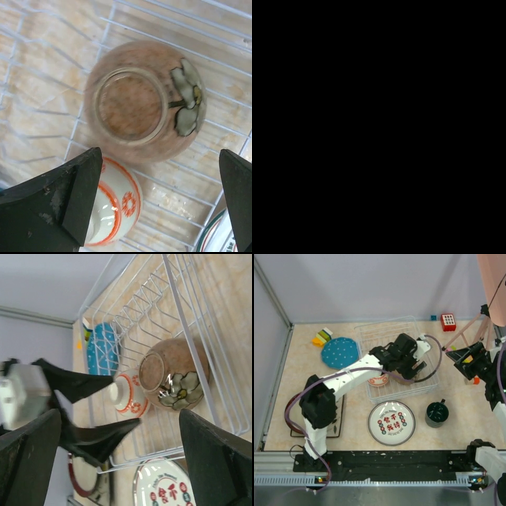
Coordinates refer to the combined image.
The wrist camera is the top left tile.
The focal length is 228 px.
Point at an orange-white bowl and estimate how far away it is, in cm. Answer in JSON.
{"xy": [113, 207], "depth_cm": 23.4}
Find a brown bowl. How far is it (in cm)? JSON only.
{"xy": [145, 107], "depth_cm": 19.0}
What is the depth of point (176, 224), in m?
0.30
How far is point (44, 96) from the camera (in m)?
0.31
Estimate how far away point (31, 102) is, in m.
0.31
